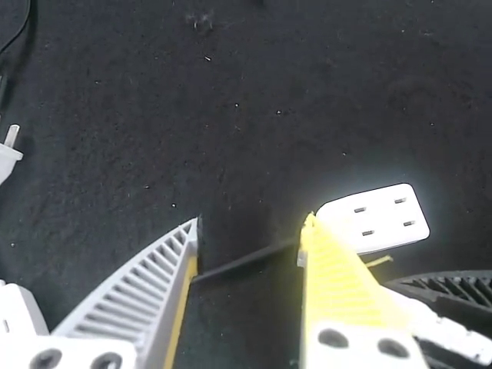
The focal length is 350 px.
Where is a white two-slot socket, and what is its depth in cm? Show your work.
Location: (378, 219)
Endpoints: (365, 192), (379, 250)
Size in the image = √((379 − 365)² + (250 − 192)²) = 60 px
Real size ≈ 2.9 cm
Depth = focal length × real size / size in the image = 350 × 2.9 / 60 = 16.9 cm
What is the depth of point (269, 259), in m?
0.180
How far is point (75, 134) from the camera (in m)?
0.205
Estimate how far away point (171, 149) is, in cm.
20.3
